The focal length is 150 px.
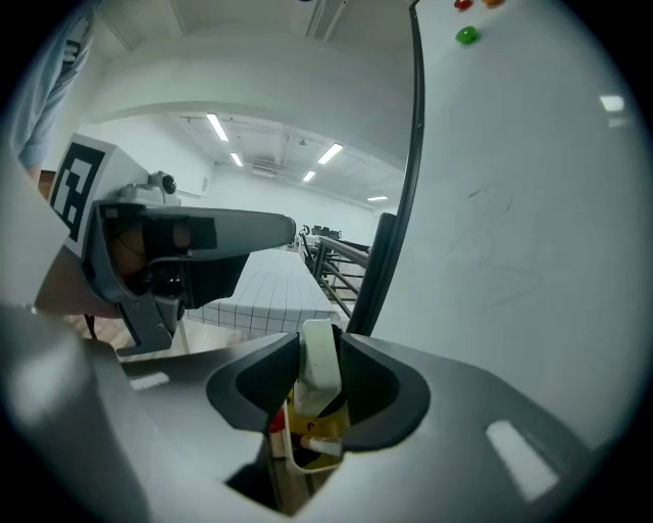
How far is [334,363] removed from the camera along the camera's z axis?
91mm

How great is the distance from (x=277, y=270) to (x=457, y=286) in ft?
3.492

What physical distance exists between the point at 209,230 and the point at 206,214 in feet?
0.033

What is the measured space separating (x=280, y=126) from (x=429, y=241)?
4170 millimetres

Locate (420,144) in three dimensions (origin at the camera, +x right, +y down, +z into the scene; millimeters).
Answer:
(106, -126, 131)

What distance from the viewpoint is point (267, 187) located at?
185.80 inches

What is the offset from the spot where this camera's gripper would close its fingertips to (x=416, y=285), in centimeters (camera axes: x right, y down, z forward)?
(9.2, -2.8, 2.3)

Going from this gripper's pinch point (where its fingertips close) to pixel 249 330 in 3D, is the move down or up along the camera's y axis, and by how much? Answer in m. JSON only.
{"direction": "down", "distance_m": 0.264}

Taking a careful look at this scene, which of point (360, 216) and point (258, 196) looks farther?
point (360, 216)

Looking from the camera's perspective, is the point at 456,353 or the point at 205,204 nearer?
the point at 456,353

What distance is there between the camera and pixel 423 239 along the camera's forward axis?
0.128 metres

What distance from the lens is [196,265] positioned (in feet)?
0.373

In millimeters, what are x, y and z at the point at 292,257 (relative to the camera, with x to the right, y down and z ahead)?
(-328, -7, 1505)

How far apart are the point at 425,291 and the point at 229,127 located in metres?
4.812

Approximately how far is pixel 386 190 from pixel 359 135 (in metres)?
4.074

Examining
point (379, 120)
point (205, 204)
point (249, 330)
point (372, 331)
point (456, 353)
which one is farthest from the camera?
point (205, 204)

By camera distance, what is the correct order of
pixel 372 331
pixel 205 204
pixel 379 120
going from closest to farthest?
pixel 372 331, pixel 379 120, pixel 205 204

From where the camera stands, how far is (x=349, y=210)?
5251 mm

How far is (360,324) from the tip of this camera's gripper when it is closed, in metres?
0.111

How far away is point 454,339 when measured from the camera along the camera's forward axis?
0.084 meters

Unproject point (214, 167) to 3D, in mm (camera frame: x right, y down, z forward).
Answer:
(-3882, -3219, 4241)

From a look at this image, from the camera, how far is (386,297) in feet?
0.549

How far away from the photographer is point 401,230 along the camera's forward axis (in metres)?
0.157

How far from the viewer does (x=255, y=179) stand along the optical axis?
15.153 feet

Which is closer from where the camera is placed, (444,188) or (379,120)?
(444,188)

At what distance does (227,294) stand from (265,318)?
53.8cm

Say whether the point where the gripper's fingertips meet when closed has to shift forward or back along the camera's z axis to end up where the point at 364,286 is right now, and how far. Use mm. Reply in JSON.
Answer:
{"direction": "forward", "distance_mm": 84}
